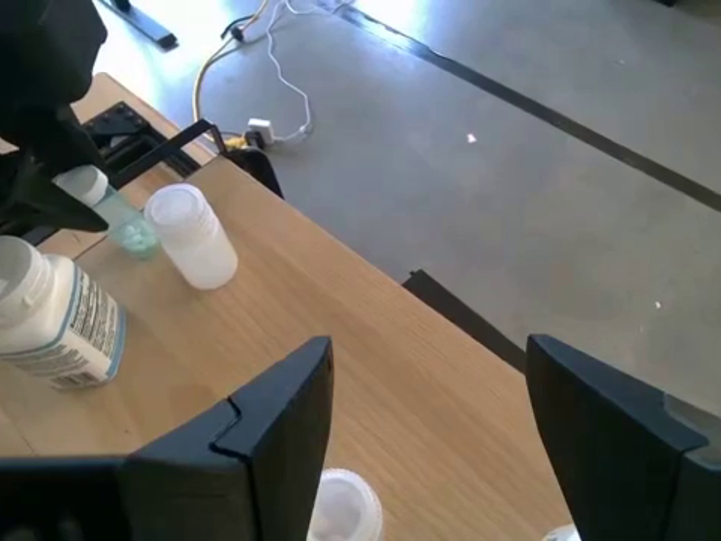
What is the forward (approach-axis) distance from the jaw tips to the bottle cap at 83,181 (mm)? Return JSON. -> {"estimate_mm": 173}
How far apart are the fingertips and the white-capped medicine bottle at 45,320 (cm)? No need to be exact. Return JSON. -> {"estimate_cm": 20}
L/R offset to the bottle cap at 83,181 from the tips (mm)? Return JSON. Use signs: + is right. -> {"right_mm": -182}
